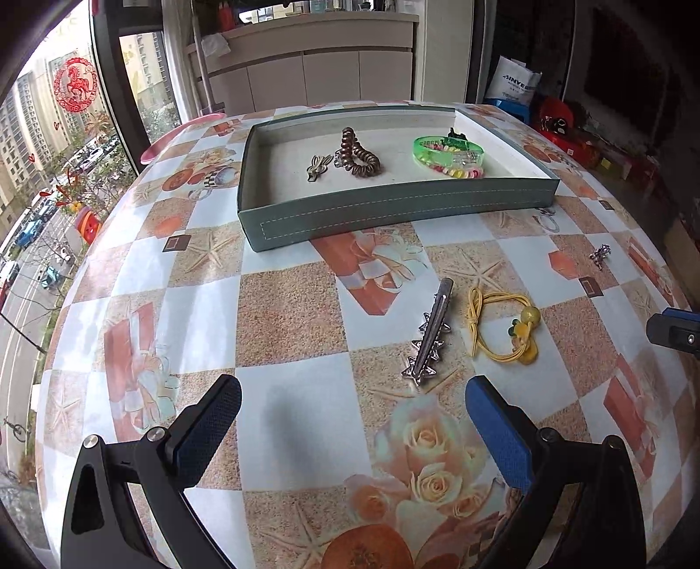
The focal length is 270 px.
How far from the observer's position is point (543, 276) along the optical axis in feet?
0.538

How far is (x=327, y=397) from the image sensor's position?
12.5cm

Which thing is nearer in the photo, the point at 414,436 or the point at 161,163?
the point at 414,436

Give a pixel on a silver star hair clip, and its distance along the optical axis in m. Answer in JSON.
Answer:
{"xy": [428, 335], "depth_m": 0.134}

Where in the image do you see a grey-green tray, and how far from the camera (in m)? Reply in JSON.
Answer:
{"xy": [394, 212], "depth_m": 0.184}

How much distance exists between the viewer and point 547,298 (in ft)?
0.500

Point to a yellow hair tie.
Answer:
(502, 330)

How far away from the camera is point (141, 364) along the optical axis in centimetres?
12.9

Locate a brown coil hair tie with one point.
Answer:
(357, 152)

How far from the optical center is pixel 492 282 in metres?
0.162

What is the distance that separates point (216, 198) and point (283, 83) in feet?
4.308

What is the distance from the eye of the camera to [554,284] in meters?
0.159

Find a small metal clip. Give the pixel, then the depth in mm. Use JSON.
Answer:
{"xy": [317, 168], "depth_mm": 241}

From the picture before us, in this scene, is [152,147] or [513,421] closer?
[513,421]

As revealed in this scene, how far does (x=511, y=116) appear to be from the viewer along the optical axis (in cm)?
41.9

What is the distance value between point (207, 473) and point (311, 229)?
16.2 centimetres

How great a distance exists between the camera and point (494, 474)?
9.7 cm

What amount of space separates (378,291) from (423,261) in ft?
0.131

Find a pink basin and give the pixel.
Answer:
[170,137]

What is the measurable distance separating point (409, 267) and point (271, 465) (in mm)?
139

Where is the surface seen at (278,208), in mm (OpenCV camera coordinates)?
(-46, -56, 157)

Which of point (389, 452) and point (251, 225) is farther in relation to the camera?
point (251, 225)

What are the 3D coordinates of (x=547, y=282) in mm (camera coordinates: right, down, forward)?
(143, -13, 161)
